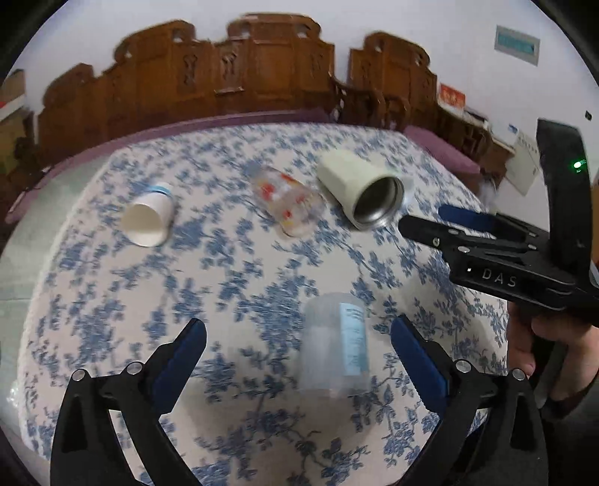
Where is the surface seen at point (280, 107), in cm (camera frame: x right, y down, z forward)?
(-10.7, -82.2, 110.2)

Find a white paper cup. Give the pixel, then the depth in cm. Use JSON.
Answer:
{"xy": [147, 218], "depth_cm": 25.1}

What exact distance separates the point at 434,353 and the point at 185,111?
1.407 meters

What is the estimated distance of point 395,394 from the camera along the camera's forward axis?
0.585 feet

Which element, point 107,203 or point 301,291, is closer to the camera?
point 301,291

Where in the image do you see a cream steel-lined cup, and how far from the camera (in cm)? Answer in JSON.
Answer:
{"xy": [361, 189], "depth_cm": 26.6}

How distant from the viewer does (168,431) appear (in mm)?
135

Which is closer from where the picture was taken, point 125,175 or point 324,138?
point 125,175

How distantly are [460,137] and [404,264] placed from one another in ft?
4.629

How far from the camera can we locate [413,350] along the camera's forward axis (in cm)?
8.7

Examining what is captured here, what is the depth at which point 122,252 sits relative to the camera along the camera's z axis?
261 millimetres

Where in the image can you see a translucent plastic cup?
(335,345)

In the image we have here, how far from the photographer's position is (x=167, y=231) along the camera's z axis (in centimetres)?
29.4

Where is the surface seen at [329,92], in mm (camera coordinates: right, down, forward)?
(176, -945, 1099)

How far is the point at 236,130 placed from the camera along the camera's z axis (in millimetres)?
566

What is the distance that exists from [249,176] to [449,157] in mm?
1043

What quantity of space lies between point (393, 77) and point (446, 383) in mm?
1664

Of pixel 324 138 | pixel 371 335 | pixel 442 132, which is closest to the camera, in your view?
pixel 371 335

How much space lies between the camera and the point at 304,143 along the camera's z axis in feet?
1.729

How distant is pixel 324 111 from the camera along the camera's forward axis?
1142 mm
